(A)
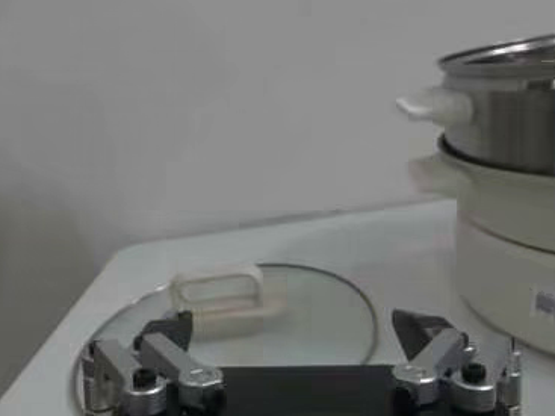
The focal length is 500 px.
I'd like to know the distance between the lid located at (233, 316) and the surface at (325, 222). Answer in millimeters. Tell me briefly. Roughly 299 millimeters in a straight line.
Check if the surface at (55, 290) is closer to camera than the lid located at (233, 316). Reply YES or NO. NO
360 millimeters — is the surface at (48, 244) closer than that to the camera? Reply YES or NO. NO
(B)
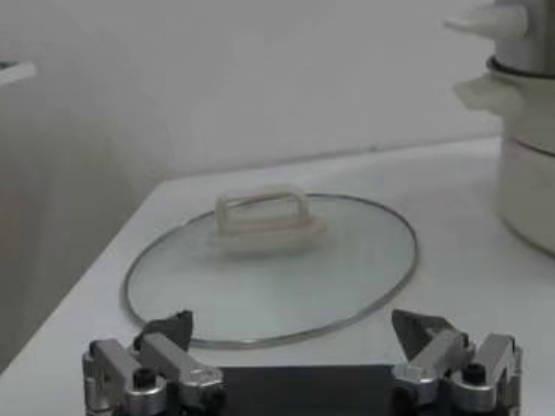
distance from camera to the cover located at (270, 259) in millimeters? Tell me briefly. Maybe 489 millimeters.
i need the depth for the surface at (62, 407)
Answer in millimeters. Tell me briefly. It's 339 millimeters away.
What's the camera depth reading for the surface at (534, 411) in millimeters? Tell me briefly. I'd say 278 millimeters.
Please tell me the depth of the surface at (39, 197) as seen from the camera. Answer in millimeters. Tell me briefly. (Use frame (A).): Close to 760 millimeters.
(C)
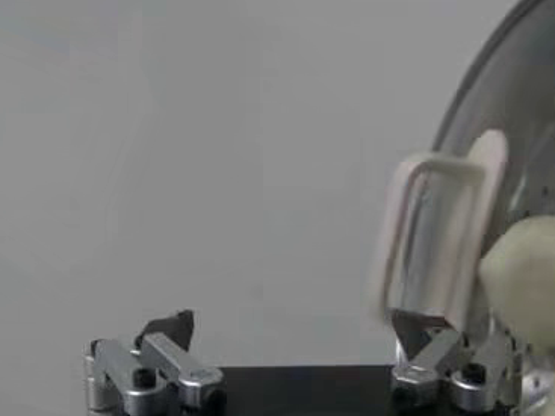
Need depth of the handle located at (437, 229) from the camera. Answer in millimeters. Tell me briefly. Estimated at 363 millimeters.
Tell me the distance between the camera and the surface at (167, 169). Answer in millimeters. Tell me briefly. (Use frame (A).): Somewhere near 743 millimeters.
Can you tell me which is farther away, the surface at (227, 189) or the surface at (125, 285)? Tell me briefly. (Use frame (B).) The surface at (227, 189) is the more distant one.
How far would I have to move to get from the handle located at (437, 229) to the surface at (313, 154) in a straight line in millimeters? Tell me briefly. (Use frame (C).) 217 millimeters
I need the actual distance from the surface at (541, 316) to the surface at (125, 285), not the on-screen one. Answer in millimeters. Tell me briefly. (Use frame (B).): Somewhere around 357 millimeters.
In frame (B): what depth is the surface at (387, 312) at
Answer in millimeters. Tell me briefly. Maybe 382 millimeters.
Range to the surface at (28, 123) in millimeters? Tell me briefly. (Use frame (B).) Roughly 783 millimeters from the viewpoint.
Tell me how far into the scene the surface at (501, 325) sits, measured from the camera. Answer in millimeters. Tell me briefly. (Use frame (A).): Somewhere near 404 millimeters.
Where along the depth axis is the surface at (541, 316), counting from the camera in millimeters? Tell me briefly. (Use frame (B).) Close to 348 millimeters.
